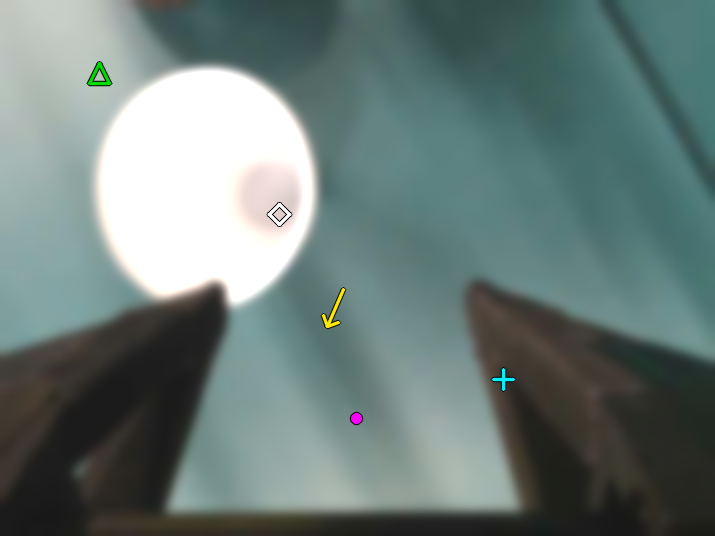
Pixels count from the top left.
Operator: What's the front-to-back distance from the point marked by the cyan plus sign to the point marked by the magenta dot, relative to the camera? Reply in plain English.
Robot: The point marked by the magenta dot is 199 millimetres farther back.
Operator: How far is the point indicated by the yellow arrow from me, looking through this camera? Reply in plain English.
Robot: Roughly 308 millimetres from the viewpoint.
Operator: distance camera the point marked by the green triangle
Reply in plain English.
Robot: Roughly 315 millimetres.
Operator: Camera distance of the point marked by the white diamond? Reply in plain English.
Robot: The depth is 304 millimetres.
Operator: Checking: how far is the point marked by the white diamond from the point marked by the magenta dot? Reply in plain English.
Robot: Best guess: 95 millimetres.
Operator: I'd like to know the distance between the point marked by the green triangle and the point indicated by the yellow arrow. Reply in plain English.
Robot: About 156 millimetres apart.
